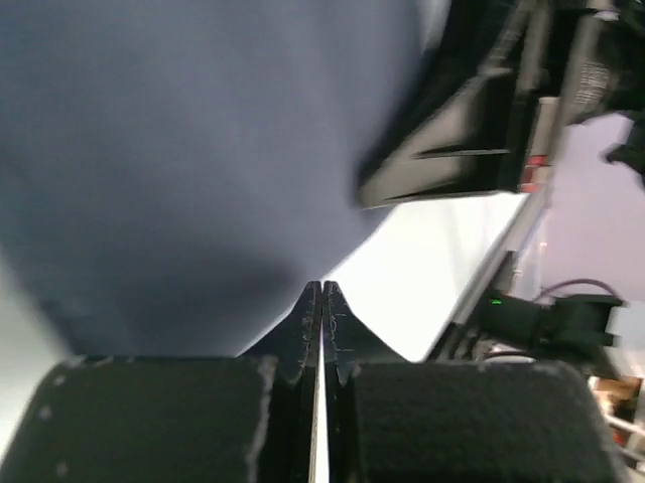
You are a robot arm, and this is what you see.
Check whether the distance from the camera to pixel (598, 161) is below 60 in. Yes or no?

Yes

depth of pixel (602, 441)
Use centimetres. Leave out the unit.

3.1

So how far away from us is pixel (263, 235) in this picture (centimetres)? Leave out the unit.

17.0

